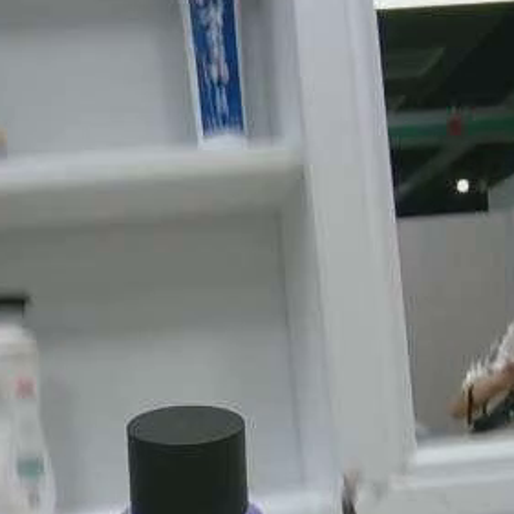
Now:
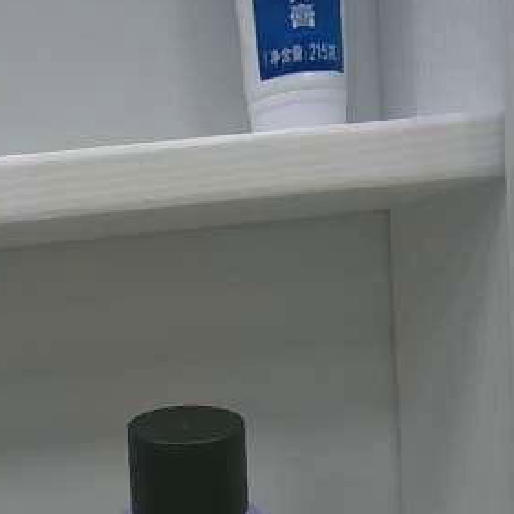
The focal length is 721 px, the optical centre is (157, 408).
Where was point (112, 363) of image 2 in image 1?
[127, 265]
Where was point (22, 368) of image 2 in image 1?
[77, 267]
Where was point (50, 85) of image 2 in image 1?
[98, 120]
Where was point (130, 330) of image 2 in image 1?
[137, 248]
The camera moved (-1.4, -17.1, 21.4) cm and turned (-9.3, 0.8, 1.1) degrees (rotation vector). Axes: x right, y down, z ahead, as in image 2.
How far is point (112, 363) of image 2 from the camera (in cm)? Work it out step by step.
In image 1: (127, 265)
Lens distortion: small
Corrected for the turn = (127, 265) rotated by (9.3, -0.8, -1.1) degrees = (111, 139)
Disparity in y = 139 - 363 = -224 px
Pixels from centre = 139 - 408 = -269 px
Depth = (focal length * move down - pixels from centre * move ahead) / disparity = (721 * (-17.1) - (-269) * 21.4) / (-224) = (-12329.1 - (-5756.6)) / (-224) = -6572.5 / (-224) = 29.3 cm
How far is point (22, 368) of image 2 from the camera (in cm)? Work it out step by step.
In image 1: (77, 267)
Lens distortion: small
Corrected for the turn = (77, 267) rotated by (9.3, -0.8, -1.1) degrees = (59, 142)
Disparity in y = 142 - 368 = -226 px
Pixels from centre = 142 - 408 = -266 px
Depth = (focal length * move down - pixels from centre * move ahead) / disparity = (721 * (-17.1) - (-266) * 21.4) / (-226) = (-12329.1 - (-5692.4)) / (-226) = -6636.7 / (-226) = 29.4 cm
